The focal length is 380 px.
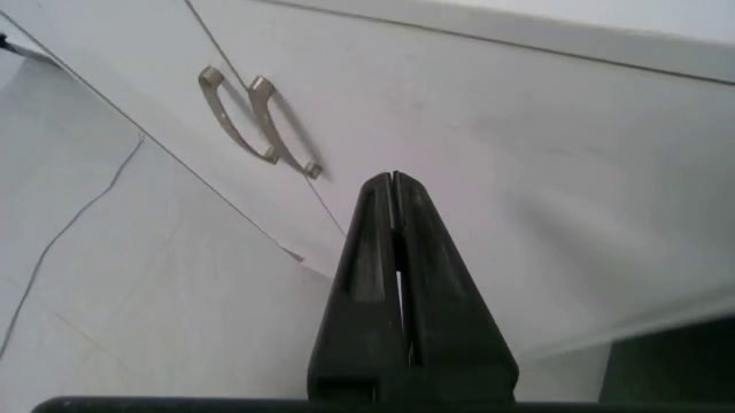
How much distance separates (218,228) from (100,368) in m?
0.476

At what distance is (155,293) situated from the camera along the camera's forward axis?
1033mm

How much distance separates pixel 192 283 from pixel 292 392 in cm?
40.7

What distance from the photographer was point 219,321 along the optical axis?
0.951 meters

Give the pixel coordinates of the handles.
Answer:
[258, 115]

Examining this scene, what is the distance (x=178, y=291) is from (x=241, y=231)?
0.233 metres

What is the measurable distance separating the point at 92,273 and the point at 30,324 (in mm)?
221

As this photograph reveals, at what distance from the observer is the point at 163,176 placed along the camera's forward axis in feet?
3.993

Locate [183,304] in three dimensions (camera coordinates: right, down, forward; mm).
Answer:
(-484, 265, 996)

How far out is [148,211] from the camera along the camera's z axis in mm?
1168

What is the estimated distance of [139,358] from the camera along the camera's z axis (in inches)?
38.45

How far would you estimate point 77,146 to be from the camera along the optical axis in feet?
4.522

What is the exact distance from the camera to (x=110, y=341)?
1015 millimetres

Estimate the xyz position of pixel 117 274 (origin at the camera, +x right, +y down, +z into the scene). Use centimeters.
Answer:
(-72.5, 20.3, 109.3)

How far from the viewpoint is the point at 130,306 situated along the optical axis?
3.409 feet
